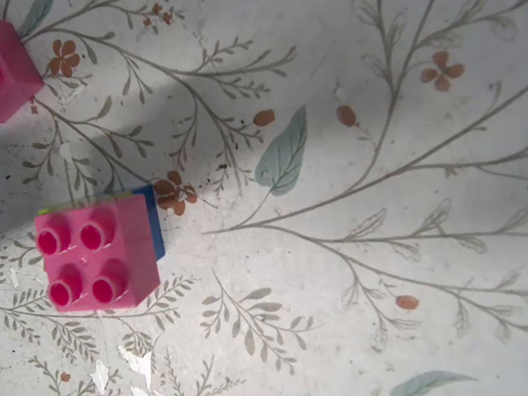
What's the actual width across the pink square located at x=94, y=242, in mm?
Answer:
36 millimetres
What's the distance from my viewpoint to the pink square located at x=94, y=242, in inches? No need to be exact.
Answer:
5 inches
